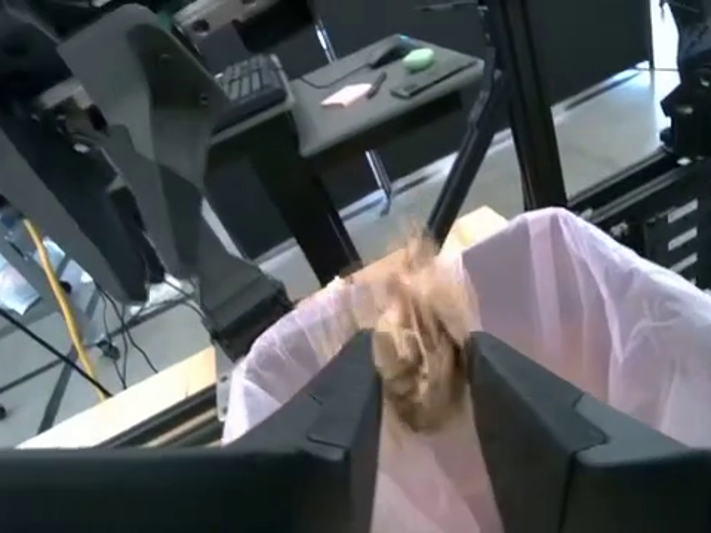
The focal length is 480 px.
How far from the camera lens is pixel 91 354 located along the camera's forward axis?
2.583 metres

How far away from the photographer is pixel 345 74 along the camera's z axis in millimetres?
1060

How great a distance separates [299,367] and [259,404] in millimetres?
28

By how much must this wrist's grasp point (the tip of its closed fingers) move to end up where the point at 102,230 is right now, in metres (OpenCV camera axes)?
(-0.102, -0.032, 0.057)

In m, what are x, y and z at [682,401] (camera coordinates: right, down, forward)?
(0.127, 0.053, 0.176)

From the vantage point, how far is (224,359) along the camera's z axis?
0.642 metres

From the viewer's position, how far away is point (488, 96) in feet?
1.525

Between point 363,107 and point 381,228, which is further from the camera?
point 381,228

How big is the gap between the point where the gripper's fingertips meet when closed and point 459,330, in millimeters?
11

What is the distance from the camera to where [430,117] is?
81.1 centimetres

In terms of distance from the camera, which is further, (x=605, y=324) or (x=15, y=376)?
(x=15, y=376)

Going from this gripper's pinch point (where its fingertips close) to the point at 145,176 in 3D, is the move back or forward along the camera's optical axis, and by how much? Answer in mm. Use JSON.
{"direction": "forward", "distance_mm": 49}

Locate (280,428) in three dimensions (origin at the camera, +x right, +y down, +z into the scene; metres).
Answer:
(-0.010, 0.021, 0.063)

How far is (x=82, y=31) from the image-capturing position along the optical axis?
0.502 ft

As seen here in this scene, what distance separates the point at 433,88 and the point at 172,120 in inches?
27.56

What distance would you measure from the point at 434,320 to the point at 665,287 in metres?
0.122

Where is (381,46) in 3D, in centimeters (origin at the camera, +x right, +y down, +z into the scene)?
(6.2, -50.8, 110.8)

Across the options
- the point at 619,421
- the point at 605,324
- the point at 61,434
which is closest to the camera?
the point at 619,421

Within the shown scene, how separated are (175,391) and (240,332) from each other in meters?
0.238

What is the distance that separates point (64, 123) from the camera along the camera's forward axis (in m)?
0.184

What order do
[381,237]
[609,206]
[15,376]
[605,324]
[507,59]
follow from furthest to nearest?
[15,376]
[381,237]
[609,206]
[507,59]
[605,324]

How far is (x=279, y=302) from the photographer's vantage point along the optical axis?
0.504 metres

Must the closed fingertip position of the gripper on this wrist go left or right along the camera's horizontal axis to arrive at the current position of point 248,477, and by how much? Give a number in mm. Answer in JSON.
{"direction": "left", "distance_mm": 26}

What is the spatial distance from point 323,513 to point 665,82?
10.434 ft

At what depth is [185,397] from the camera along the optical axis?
0.621 meters

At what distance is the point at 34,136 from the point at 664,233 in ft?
2.113

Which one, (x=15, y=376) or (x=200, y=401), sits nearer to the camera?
(x=200, y=401)
